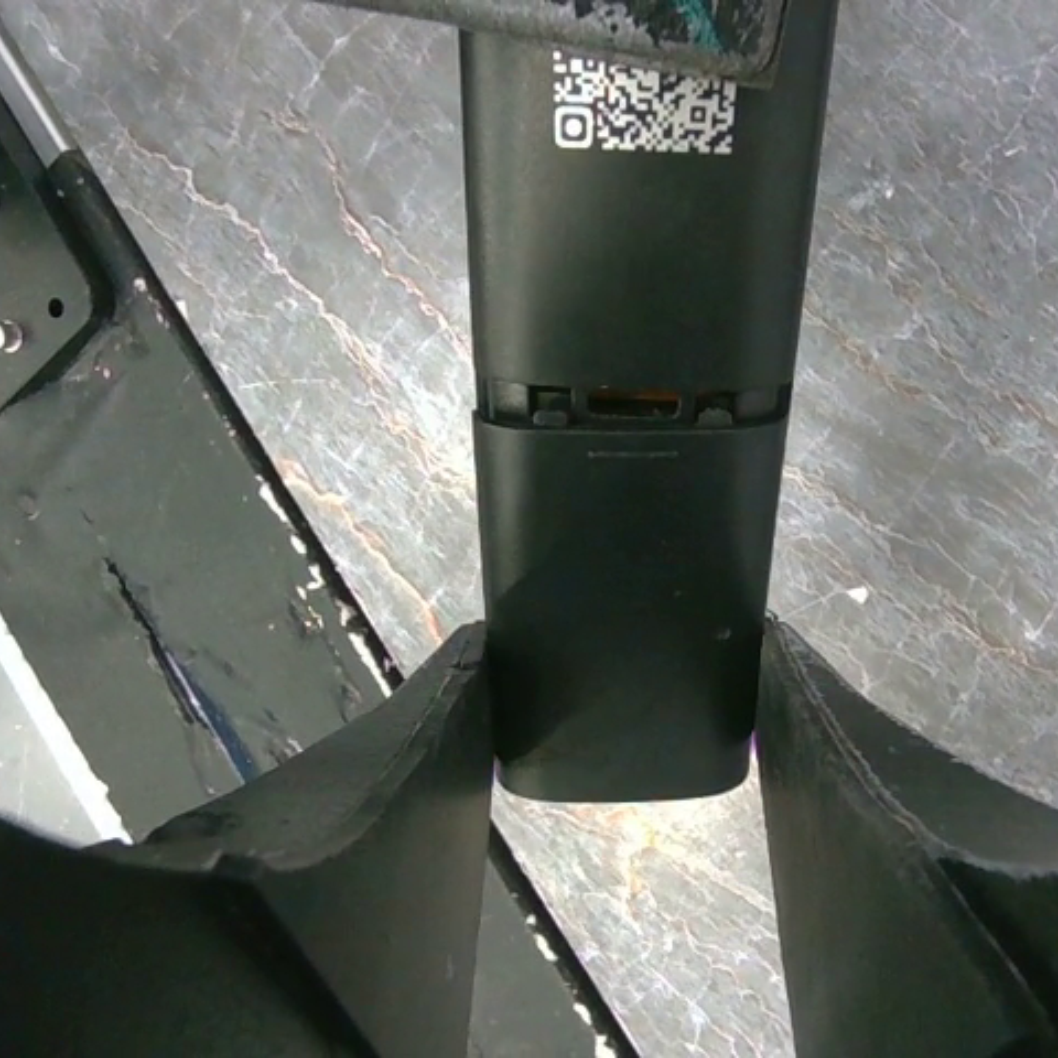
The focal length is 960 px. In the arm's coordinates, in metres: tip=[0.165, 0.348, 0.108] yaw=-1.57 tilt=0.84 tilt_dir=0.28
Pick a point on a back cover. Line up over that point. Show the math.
Back cover: at (629, 598)
Going straight down, the gripper lands at: (627, 641)
Offset right in the image ≈ 0.009 m
Offset up in the image ≈ 0.012 m
Image right, in the arm's axes = (cos(yaw), sin(yaw)) = (cos(-1.57), sin(-1.57)) = (0.001, -1.000)
Image up, in the arm's axes = (-sin(yaw), cos(yaw)) = (1.000, 0.001)
Move = offset right × image right + offset up × image up = 0.009 × (0.001, -1.000) + 0.012 × (1.000, 0.001) = (0.012, -0.009) m
Goal = tip + move = (0.165, 0.348) + (0.012, -0.009) = (0.177, 0.339) m
Distance to move = √(0.012² + (-0.009)²) = 0.015 m
Already lined up (within 0.02 m)? 0.015 < 0.02, so yes
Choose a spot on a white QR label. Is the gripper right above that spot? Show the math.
White QR label: at (642, 104)
Going straight down, the gripper lands at: (627, 641)
Offset right in the image ≈ 0.017 m
Offset up in the image ≈ 0.065 m
Image right, in the arm's axes = (cos(yaw), sin(yaw)) = (cos(-1.57), sin(-1.57)) = (0.001, -1.000)
Image up, in the arm's axes = (-sin(yaw), cos(yaw)) = (1.000, 0.001)
Move = offset right × image right + offset up × image up = 0.017 × (0.001, -1.000) + 0.065 × (1.000, 0.001) = (0.065, -0.017) m
Goal = tip + move = (0.165, 0.348) + (0.065, -0.017) = (0.230, 0.331) m
Distance to move = √(0.065² + (-0.017)²) = 0.067 m
Lined up (within 0.02 m)? 0.067 ≥ 0.02, so no
